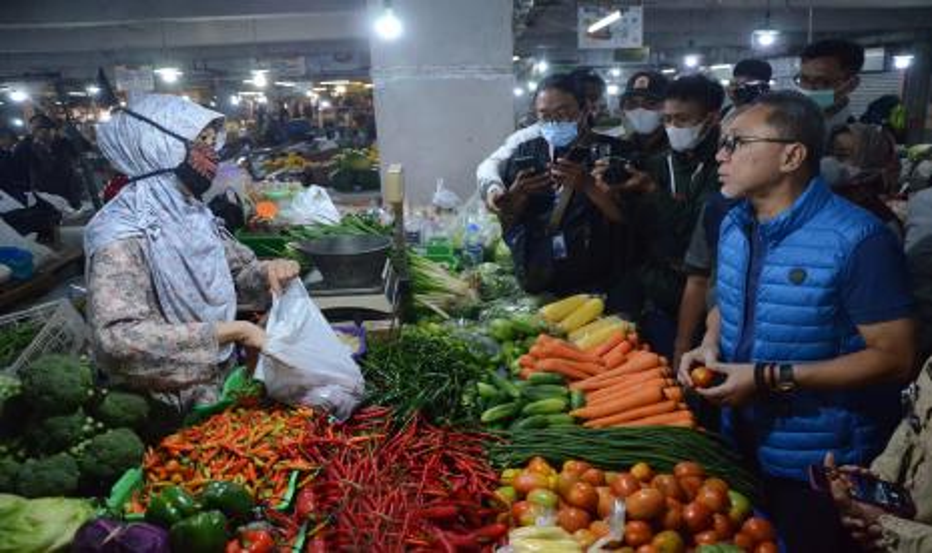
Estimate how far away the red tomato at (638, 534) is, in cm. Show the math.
Endpoints: (624, 534), (653, 534)
True span ≈ 10.3 cm
Span in pixels = 653 - 624 = 29 px
Focal length ≈ 660 px
Depth = focal length · true span / span in pixels = 660 · 10.3 / 29 = 234.4 cm
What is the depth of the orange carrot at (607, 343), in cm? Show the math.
Endpoints: (594, 354), (626, 330)
True span ≈ 23.6 cm
Span in pixels = √((626 - 594)² + (354 - 330)²) = 40 px
Depth = focal length · true span / span in pixels = 660 · 23.6 / 40 = 389.4 cm
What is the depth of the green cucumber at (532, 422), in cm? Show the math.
Endpoints: (510, 426), (548, 421)
True span ≈ 18.0 cm
Span in pixels = √((548 - 510)² + (426 - 421)²) = 38 px
Depth = focal length · true span / span in pixels = 660 · 18.0 / 38 = 312.6 cm
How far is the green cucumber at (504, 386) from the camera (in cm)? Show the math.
Endpoints: (491, 373), (520, 396)
True span ≈ 18.5 cm
Span in pixels = √((520 - 491)² + (396 - 373)²) = 37 px
Depth = focal length · true span / span in pixels = 660 · 18.5 / 37 = 330.0 cm
